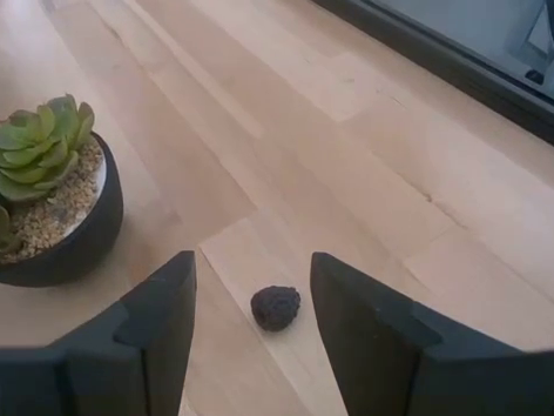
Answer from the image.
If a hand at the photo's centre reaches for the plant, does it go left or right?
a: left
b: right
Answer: a
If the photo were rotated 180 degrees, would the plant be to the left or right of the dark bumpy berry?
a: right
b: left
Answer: a
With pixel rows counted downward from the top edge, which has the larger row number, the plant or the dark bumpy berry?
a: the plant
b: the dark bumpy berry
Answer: b
